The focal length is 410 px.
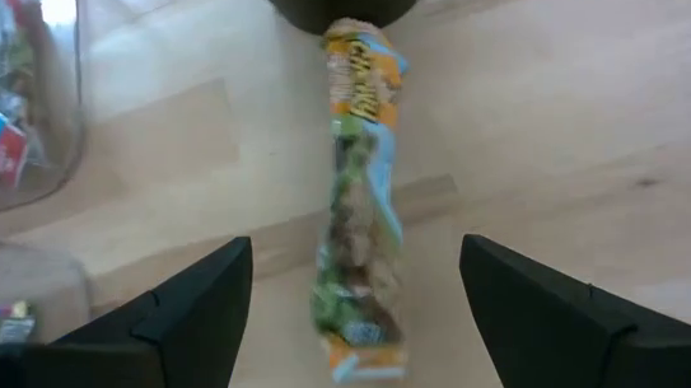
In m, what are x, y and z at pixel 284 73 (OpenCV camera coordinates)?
(-0.028, -0.056, 0.188)

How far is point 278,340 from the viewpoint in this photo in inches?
6.38

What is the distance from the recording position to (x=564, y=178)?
156 mm

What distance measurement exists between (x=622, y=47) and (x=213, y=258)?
0.171 metres

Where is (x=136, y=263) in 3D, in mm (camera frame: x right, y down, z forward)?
(-94, 31, 181)

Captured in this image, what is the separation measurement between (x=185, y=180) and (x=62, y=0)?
0.143m

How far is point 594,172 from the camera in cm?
15.5

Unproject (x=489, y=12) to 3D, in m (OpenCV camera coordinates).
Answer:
(0.061, -0.077, 0.177)

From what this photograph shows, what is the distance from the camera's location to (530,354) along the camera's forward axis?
80 mm

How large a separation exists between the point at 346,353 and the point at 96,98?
178mm

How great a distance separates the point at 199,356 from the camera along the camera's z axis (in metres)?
0.070

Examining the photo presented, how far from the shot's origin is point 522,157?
161 mm

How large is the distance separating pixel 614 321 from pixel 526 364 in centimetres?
2.2

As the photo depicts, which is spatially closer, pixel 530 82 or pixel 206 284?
pixel 206 284

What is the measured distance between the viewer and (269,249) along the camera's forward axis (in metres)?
0.171

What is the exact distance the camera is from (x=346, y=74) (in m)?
0.151

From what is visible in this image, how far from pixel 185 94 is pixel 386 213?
0.391 feet

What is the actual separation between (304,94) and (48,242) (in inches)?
5.62

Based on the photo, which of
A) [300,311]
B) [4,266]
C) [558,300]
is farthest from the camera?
[4,266]

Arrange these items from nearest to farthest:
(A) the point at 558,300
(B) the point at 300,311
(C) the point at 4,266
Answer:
(A) the point at 558,300 < (B) the point at 300,311 < (C) the point at 4,266

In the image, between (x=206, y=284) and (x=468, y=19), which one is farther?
(x=468, y=19)

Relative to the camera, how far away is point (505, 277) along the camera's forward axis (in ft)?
0.283
